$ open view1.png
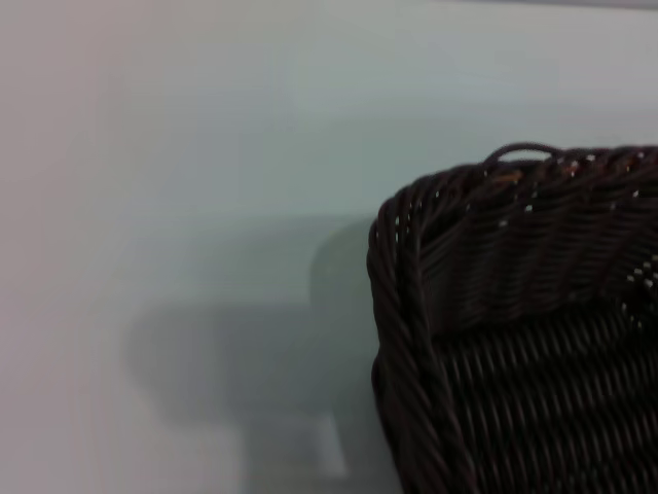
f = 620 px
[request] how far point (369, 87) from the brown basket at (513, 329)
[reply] About 183mm
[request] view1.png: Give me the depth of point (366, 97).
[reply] About 411mm
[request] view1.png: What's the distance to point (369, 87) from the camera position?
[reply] About 415mm
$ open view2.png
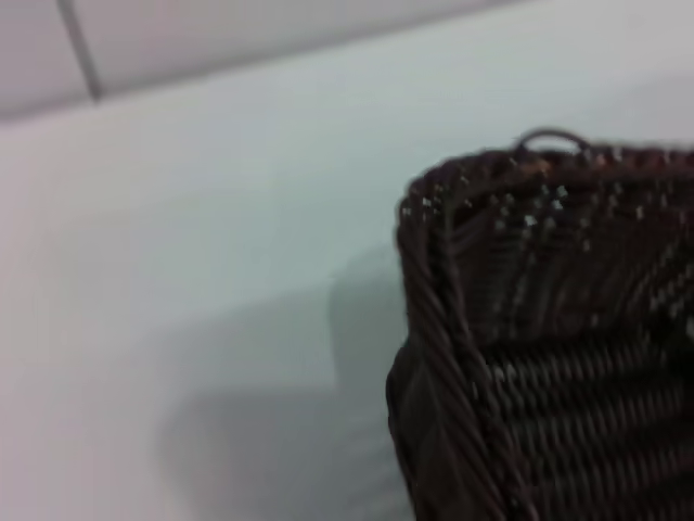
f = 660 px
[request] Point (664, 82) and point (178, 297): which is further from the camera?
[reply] Point (664, 82)
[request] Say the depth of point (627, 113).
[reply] About 494mm
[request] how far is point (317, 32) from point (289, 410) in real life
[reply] About 307mm
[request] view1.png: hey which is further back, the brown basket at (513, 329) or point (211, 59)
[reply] Point (211, 59)
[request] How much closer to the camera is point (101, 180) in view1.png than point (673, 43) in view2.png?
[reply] 188mm
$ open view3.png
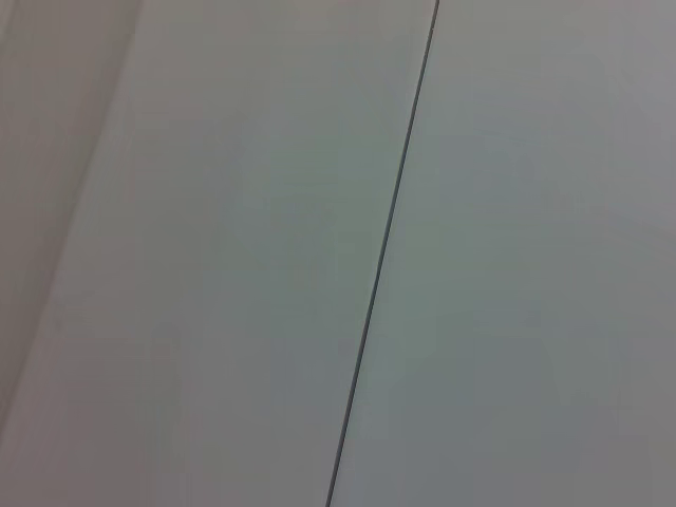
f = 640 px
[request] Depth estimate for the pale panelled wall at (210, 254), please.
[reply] About 640mm
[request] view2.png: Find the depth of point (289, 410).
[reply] About 373mm
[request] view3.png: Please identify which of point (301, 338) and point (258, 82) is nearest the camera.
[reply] Point (301, 338)
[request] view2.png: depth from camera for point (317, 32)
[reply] About 526mm
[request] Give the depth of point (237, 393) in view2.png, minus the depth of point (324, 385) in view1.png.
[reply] 59mm
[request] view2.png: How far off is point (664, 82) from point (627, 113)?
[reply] About 54mm
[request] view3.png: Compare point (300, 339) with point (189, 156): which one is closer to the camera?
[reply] Point (300, 339)
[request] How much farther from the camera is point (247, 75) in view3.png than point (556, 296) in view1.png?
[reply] 335mm
